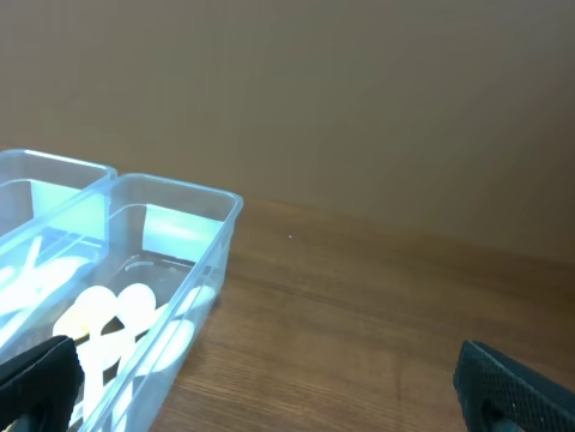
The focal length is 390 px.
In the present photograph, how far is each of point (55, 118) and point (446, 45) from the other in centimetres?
61.5

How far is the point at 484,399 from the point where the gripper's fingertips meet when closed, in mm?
49

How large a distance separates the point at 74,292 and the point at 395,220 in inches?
18.43

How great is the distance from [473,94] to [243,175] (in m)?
0.352

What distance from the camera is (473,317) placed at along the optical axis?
45.0 cm

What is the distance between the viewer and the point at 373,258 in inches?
20.95

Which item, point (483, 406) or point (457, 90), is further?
point (457, 90)

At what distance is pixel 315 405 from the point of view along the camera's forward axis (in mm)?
305

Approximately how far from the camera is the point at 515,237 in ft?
2.023

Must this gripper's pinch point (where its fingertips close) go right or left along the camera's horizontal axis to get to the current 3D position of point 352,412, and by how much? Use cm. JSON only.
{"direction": "right", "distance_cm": 5.6}

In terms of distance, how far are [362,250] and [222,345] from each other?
26.9 centimetres

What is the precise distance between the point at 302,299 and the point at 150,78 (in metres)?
0.410

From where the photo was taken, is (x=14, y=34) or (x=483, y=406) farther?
(x=14, y=34)

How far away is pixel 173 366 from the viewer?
0.296 metres

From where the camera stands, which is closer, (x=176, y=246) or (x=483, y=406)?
(x=483, y=406)

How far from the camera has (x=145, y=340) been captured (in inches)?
8.06

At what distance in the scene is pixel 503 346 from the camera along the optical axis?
0.413 meters

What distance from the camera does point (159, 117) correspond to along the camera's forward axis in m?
0.610

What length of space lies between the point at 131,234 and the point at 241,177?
0.815ft

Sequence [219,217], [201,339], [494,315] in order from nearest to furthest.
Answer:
[201,339] < [219,217] < [494,315]

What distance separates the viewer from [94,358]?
0.932ft

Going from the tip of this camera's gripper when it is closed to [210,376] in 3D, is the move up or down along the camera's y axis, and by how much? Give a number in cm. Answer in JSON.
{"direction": "down", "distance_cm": 9.5}

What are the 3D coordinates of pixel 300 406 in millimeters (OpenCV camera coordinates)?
(9, 147, 301)

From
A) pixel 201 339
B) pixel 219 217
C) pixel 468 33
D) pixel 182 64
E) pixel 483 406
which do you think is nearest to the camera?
pixel 483 406

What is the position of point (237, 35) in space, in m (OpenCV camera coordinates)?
(-0.071, -0.254, 0.542)

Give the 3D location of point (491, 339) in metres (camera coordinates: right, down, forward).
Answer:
(0.215, 0.130, 0.420)

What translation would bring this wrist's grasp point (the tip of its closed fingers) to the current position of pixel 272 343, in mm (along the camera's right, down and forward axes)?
(-9, 82, 262)
